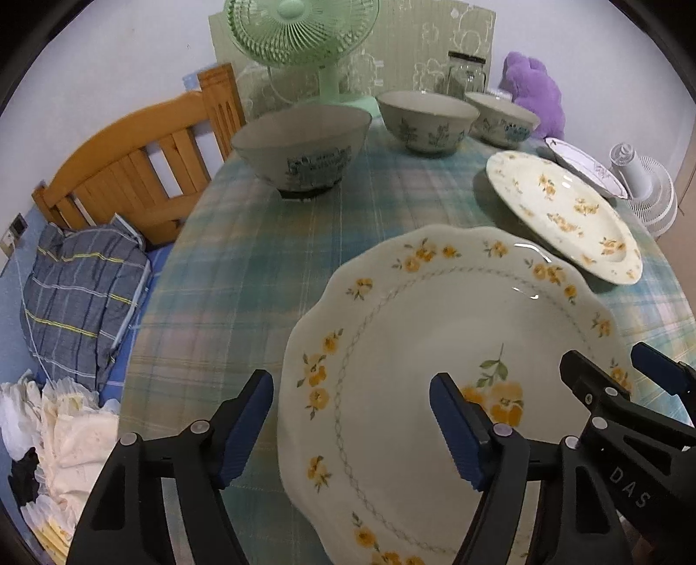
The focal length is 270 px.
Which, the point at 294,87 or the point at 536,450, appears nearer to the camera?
the point at 536,450

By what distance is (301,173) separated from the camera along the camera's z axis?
0.189 m

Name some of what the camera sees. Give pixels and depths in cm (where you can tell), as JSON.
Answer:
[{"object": "round yellow-flowered plate", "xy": [565, 213], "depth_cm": 21.9}, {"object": "purple plush toy", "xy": [535, 91]}, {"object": "glass jar", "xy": [468, 73]}, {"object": "green fan", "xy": [304, 39]}, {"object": "small purple-patterned plate", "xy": [587, 167]}]

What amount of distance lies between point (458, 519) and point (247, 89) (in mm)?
722

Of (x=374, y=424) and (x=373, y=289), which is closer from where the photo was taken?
(x=374, y=424)

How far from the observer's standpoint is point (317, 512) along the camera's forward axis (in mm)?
79

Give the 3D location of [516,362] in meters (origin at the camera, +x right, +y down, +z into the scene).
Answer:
(0.101, 0.036, 0.137)

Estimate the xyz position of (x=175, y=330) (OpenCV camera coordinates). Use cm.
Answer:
(-12.9, 2.0, 16.6)

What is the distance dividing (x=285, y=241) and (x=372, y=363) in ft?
0.412

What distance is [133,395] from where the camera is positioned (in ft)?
0.450

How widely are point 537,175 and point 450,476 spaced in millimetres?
328

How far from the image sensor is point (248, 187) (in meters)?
0.261

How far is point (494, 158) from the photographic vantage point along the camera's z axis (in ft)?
0.741

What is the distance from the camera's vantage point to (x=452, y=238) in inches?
6.26

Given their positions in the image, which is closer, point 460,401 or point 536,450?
point 536,450

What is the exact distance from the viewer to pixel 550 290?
0.146m

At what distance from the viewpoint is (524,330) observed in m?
0.146

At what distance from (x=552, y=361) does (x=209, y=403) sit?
0.704 ft
